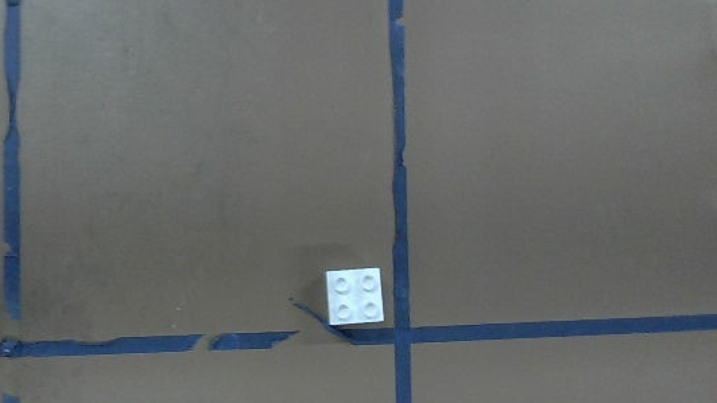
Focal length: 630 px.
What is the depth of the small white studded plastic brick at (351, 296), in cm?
36.2
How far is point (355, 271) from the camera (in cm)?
36.5
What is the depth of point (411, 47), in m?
0.395
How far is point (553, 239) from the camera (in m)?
0.395
